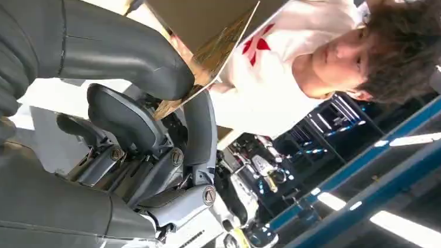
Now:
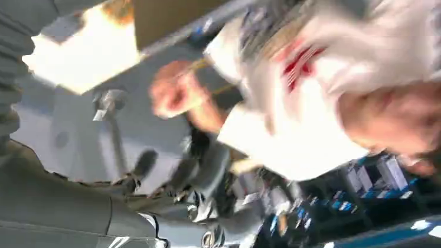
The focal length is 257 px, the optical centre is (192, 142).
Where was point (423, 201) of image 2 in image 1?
[375, 124]
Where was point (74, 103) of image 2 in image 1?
[55, 141]
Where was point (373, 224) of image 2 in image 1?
[343, 158]
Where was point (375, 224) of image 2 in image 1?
[344, 157]
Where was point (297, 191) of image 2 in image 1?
[274, 152]
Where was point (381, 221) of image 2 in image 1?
[350, 152]
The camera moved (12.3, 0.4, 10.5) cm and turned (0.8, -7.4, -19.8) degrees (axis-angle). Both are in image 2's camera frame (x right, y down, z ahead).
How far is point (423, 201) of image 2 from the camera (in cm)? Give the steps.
In image 1: (375, 124)
Lens distortion: small
With the camera's turn undone = (375, 124) rotated by (-0.8, 7.4, 19.8) degrees = (424, 202)
Parallax in x = 424 - 423 = 1 px, too small to triangulate
Depth ≈ 465.8 cm
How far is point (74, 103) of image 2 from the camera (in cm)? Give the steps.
In image 1: (55, 141)
Lens distortion: small
With the camera's turn undone = (55, 141) rotated by (-0.8, 7.4, 19.8) degrees = (102, 106)
Parallax in x = 102 - 74 = 28 px
Pixels from centre = 102 - 192 = -90 px
Depth = (focal length × move right - pixels from centre × move ahead) / parallax = (257 × 12.3 - (-90) × 10.5) / 28 = (3161.1 - (-945)) / 28 = 4106.1 / 28 = 146.6 cm
